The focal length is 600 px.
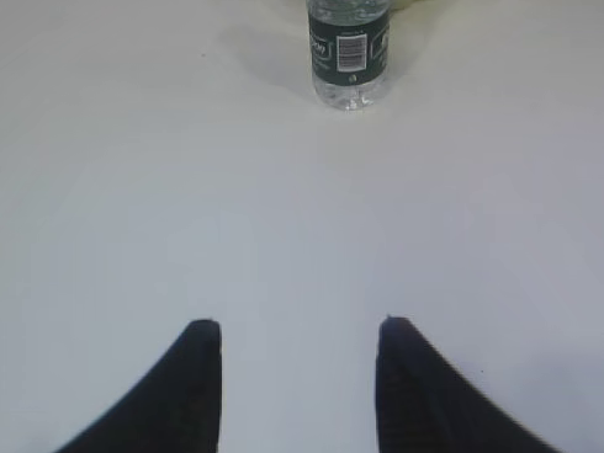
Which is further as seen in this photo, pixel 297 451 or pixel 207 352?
pixel 297 451

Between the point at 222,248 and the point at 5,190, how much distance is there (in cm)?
18.1

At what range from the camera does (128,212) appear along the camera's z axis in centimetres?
43.4

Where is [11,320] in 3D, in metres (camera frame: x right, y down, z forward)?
(-0.186, 0.060, 0.389)

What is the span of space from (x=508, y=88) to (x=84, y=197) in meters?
0.336

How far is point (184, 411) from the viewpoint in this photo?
0.284 ft

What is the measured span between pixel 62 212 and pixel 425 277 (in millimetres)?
261

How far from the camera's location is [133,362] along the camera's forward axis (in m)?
0.366

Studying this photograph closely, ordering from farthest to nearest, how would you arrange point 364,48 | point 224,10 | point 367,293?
point 224,10, point 364,48, point 367,293

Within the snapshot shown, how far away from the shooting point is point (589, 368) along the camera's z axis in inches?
13.59

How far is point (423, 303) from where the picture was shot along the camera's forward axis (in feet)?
1.231

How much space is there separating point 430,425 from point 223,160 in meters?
0.386

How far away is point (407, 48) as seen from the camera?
1.696ft

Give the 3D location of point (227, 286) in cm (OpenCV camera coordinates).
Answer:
(-4.8, 3.9, 39.2)

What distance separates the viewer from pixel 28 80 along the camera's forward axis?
52.7cm

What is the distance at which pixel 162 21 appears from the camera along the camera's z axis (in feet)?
1.852

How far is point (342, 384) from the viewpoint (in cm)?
34.9

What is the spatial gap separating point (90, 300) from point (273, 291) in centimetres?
11.9

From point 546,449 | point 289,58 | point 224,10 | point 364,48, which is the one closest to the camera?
point 546,449

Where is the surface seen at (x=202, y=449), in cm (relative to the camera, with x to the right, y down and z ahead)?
(-1.6, 3.7, 10.2)

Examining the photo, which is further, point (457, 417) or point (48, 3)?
point (48, 3)

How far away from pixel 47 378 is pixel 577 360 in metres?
0.307
